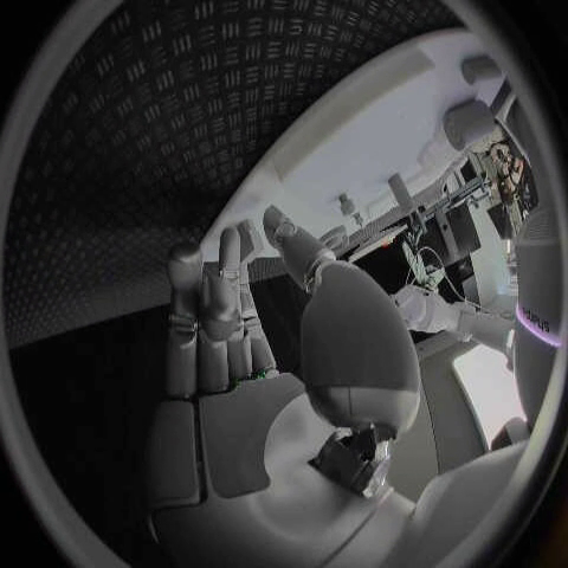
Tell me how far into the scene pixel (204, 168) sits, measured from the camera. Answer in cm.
7.4 cm
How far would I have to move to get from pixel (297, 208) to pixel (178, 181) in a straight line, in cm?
10.8 cm
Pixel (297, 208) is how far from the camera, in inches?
5.8 in
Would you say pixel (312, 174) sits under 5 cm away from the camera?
nope
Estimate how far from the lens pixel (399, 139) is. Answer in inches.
3.1 in
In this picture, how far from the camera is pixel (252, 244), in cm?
12.0 cm
